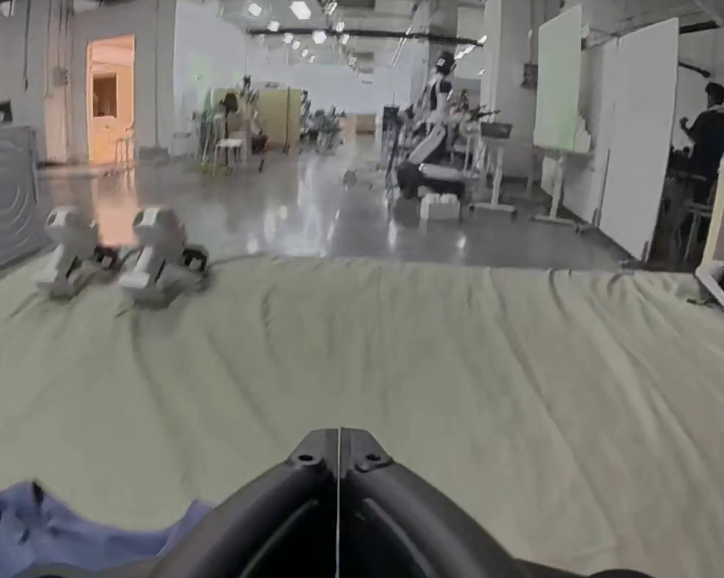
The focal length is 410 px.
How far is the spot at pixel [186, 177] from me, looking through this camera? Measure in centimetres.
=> ~495.8 cm.
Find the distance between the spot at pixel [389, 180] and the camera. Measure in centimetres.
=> ~473.3 cm.
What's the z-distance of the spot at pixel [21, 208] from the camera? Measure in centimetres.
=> ~186.0 cm.
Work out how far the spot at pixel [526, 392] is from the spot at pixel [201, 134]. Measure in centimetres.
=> ~666.5 cm.
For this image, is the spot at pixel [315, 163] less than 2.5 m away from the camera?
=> Nope.
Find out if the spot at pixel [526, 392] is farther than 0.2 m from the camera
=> Yep.
